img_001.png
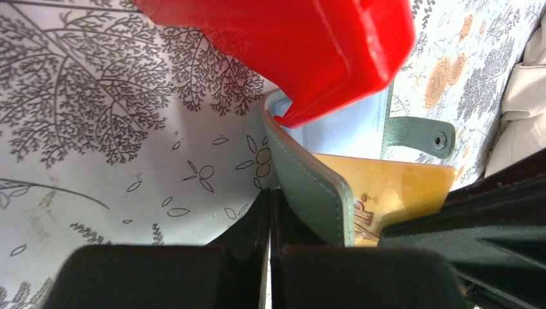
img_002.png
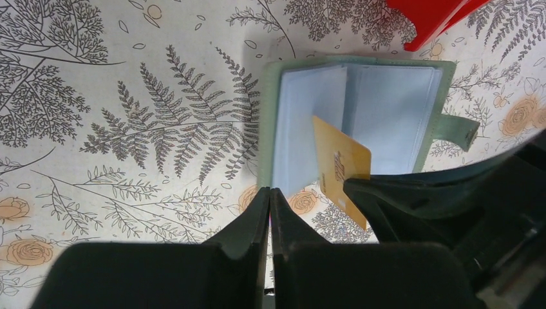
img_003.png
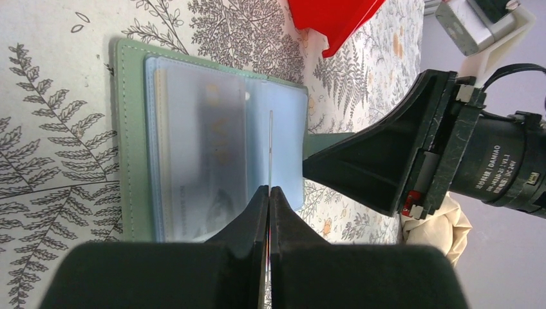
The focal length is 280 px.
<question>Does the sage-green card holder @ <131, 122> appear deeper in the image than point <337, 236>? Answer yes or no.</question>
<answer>no</answer>
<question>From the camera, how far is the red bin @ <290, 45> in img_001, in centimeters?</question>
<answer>7.2 cm</answer>
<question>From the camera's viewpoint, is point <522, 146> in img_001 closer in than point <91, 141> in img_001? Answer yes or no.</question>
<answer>no</answer>
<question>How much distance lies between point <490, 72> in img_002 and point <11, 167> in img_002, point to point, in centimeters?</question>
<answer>38.2 cm</answer>
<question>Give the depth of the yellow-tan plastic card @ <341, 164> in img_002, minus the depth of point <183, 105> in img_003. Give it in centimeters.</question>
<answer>4.9 cm</answer>
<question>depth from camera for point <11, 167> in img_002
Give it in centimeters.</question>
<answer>17.1 cm</answer>
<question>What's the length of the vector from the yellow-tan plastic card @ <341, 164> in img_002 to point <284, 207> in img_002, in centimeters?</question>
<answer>9.2 cm</answer>
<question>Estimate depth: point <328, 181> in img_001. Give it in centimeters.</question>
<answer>8.1 cm</answer>
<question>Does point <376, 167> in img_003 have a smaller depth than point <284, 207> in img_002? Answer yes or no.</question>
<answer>no</answer>
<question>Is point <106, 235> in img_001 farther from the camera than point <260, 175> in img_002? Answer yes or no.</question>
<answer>no</answer>
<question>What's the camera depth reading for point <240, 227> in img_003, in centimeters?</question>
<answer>9.1 cm</answer>
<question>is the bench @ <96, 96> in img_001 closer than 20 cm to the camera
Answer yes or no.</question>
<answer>yes</answer>
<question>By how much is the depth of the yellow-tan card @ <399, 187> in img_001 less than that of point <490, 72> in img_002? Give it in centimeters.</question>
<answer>15.1 cm</answer>
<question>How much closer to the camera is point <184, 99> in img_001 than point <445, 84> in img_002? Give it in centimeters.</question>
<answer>10.5 cm</answer>
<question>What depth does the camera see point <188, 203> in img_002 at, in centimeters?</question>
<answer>22.2 cm</answer>
